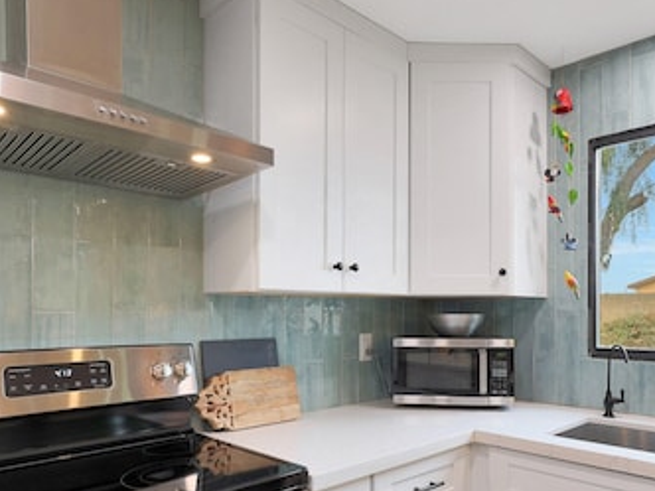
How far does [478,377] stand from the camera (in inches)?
81.9

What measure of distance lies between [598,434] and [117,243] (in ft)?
5.87

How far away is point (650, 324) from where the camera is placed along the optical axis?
204 centimetres

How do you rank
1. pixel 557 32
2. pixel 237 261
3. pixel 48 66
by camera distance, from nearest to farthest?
pixel 48 66 → pixel 237 261 → pixel 557 32

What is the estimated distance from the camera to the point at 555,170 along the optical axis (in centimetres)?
237

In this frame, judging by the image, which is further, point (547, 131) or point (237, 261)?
point (547, 131)

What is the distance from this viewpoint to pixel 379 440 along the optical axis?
1.60 m

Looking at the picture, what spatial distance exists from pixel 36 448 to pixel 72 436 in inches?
3.4

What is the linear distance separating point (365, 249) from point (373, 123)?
18.6 inches

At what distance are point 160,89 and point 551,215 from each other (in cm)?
163

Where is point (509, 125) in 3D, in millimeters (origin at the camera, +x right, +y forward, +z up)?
(736, 2193, 469)

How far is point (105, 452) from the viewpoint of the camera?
1.49 metres

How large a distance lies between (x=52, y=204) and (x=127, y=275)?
274 millimetres

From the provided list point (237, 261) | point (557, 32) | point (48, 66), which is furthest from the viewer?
point (557, 32)

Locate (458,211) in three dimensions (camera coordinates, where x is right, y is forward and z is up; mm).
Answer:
(535, 2186, 125)

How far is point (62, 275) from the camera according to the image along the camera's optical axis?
1.59 metres

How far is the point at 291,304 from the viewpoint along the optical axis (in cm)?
212

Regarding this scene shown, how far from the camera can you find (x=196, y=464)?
1368 millimetres

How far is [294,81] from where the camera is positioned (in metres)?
1.84

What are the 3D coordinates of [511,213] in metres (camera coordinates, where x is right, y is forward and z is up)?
(0.74, 2.15, 0.12)

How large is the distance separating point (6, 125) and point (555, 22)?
1.81 m

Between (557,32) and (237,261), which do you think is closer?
(237,261)

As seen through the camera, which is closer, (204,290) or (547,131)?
(204,290)
